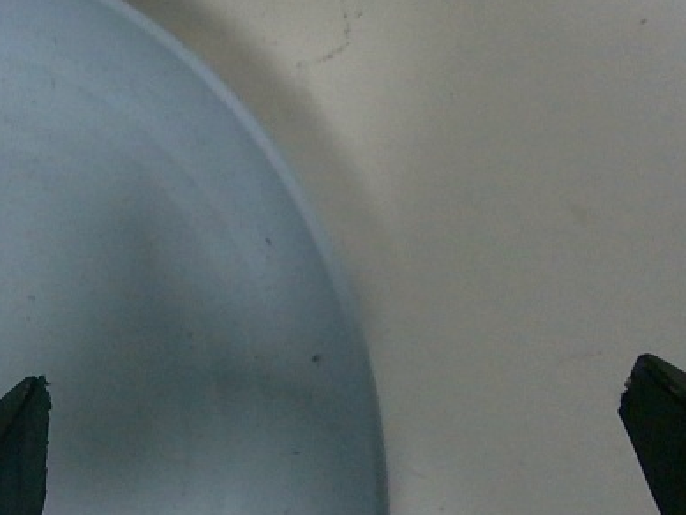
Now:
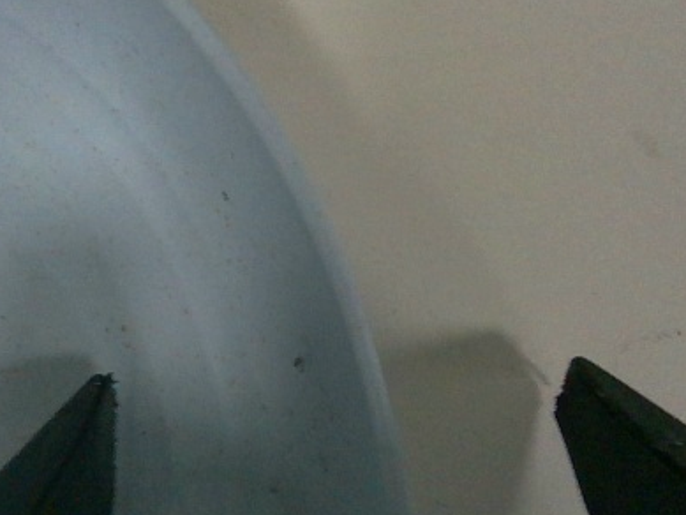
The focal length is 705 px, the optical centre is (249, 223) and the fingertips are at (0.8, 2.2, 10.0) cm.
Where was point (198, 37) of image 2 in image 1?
[254, 138]
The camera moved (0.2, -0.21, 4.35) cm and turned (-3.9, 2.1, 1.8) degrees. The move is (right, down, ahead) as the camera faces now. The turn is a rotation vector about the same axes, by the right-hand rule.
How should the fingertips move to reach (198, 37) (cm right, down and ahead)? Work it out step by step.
Match in image 1: (254, 138)
Lens distortion: small
Corrected for the turn = (254, 138) rotated by (3.9, -2.1, -1.8) degrees = (225, 89)
Disparity in y = 89 − 37 = 52 px
Pixels from centre = 89 − 223 = -134 px
Depth = (focal length × move down − pixels from centre × move ahead) / disparity = (705 × (-0.21) − (-134) × 4.35) / 52 = (-148.05 − (-582.9)) / 52 = 434.85 / 52 = 8.4 cm
Right of the camera = (x − centre x) × depth / focal length = (198 − 249) × 8.4 / 705 = -0.6 cm
Down from the camera = (y − centre y) × depth / focal length = (37 − 223) × 8.4 / 705 = -2.2 cm
Offset = (right, down, depth) − fingertips = (-0.6, -2.2, 8.4) − (0.8, 2.2, 10.0) = (-1.4, -4.4, -1.6) cm
Would closing now pinch that exact spot? no
